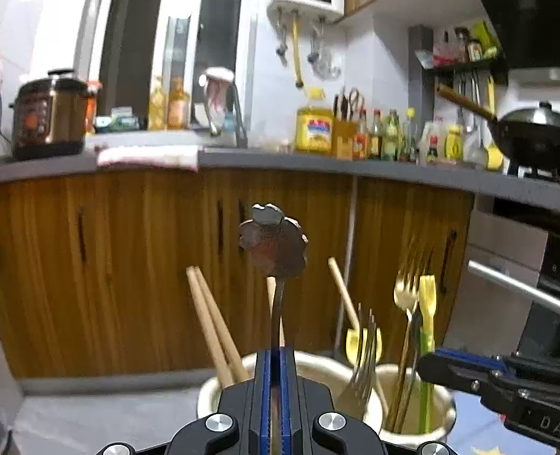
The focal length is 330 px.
What depth does the camera see the surface at [39, 412] at?
76.9 cm
How far back from the lens is the surface at [333, 287]?
112.7 cm
Compute the norm of the vector from the surface at [117, 16] to the surface at [39, 412].
175.1 cm
Say the depth of the surface at [532, 267].
48.4 cm
